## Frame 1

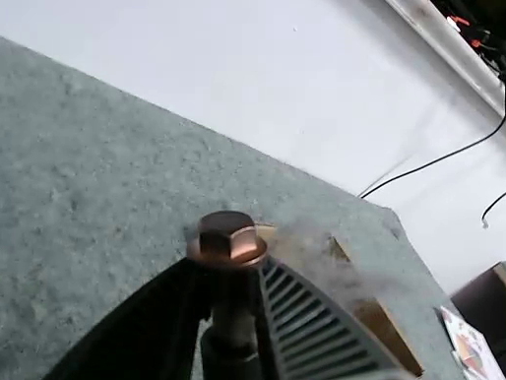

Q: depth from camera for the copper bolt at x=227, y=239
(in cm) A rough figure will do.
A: About 11 centimetres
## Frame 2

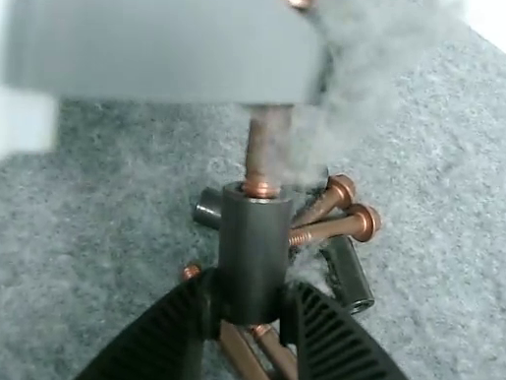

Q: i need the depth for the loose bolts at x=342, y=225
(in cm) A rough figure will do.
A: About 21 centimetres
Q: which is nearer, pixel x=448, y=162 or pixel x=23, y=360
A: Pixel x=23, y=360
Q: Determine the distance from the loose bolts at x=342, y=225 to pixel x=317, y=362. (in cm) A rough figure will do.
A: About 12 centimetres
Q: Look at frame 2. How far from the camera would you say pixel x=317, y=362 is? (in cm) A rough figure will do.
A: About 9 centimetres
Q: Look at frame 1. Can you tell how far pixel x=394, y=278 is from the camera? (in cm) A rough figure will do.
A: About 62 centimetres
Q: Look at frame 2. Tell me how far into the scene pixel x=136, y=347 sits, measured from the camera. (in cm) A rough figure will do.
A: About 9 centimetres
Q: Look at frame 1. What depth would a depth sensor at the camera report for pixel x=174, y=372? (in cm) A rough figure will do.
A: About 9 centimetres
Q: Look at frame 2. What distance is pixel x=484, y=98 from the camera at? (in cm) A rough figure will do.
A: About 35 centimetres
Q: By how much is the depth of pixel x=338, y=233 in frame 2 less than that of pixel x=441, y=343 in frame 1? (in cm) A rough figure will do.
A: 36 centimetres
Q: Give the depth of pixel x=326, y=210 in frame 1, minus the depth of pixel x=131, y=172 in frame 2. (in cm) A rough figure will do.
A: 41 centimetres
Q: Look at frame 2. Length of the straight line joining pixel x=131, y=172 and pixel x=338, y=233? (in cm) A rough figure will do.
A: About 10 centimetres
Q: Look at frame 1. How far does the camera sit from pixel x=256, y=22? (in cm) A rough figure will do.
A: About 47 centimetres
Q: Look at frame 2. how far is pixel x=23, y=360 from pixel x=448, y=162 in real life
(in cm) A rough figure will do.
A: About 25 centimetres
